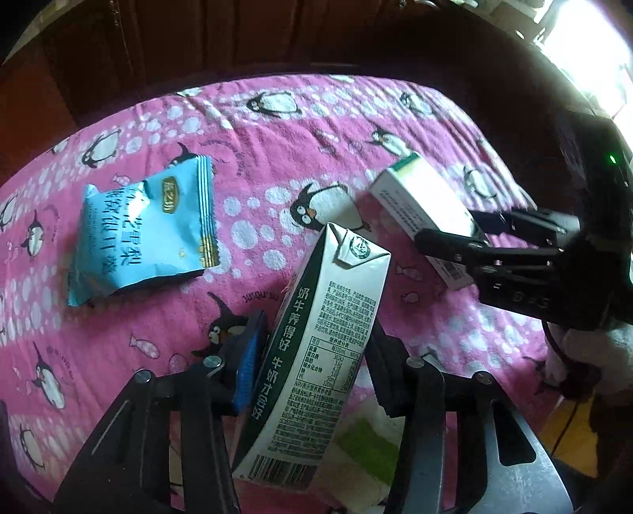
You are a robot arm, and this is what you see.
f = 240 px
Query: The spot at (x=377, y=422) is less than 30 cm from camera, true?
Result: Yes
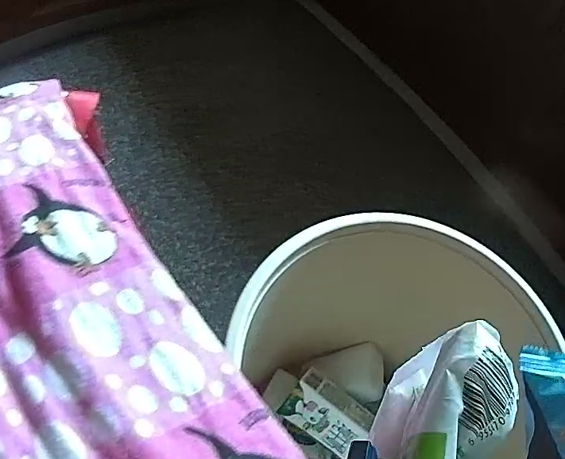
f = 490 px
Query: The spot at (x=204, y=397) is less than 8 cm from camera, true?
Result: No
